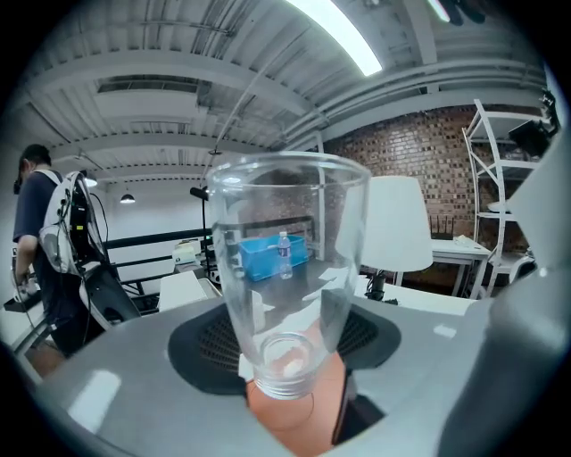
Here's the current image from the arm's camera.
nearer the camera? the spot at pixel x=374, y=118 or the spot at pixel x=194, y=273 spot at pixel x=194, y=273
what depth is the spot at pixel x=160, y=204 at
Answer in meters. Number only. 3.79
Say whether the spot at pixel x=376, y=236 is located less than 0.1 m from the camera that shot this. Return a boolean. False
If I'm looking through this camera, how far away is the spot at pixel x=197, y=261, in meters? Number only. 0.73
